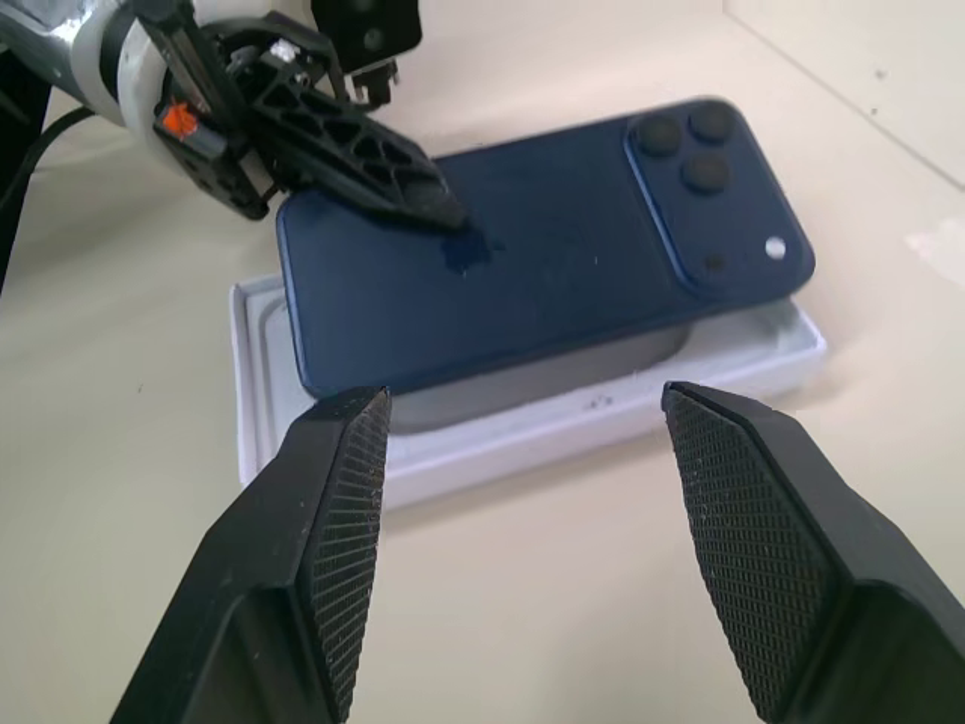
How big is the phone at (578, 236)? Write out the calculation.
Physical size ≈ 15.9 cm
Opposite edges: (289, 309), (778, 187)
Apparent size = √((778 - 289)² + (309 - 187)²) = 504 px
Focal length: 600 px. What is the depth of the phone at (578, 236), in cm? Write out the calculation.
Distance from the camera = focal length · physical size / apparent size = 600 · 15.9 / 504 = 18.9 cm
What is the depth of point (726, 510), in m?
0.079
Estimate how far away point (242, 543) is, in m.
0.063
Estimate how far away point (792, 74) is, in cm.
30.5
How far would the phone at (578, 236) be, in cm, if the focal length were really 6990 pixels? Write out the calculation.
Distance from the camera = focal length · physical size / apparent size = 6990 · 15.9 / 504 = 220.5 cm
